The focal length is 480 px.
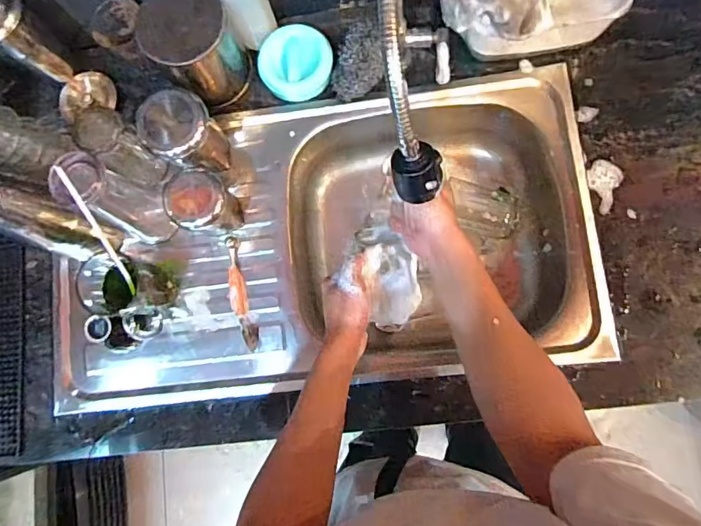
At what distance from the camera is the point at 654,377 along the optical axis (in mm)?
601

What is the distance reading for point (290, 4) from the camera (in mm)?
684

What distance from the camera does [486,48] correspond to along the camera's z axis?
0.653 m

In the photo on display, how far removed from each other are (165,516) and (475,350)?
1388 millimetres

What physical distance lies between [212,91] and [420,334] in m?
0.469

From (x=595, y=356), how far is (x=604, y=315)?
5.4 cm

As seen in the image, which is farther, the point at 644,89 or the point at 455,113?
the point at 455,113

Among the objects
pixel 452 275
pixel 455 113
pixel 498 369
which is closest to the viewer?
pixel 498 369

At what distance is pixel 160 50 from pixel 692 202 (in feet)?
2.308

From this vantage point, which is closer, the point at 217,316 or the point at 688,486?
the point at 217,316

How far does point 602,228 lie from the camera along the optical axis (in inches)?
24.67

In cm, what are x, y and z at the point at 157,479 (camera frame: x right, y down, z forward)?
(-59.4, 66.4, 147.6)

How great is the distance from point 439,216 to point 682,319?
36.0 centimetres

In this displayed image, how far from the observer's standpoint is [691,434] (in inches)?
54.80

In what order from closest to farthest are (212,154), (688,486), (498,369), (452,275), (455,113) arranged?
(498,369), (452,275), (212,154), (455,113), (688,486)

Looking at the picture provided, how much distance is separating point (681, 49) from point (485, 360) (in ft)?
1.754

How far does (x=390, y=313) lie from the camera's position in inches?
23.99

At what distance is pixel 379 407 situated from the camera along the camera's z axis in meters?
0.636

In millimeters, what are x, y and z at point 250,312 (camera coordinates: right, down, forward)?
(-135, 67, 650)

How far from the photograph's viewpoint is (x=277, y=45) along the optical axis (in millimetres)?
676

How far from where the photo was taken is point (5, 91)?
2.364 feet

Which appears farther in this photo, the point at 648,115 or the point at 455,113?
the point at 455,113

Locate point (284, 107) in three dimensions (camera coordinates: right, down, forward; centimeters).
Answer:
(-9.6, -22.8, 70.4)
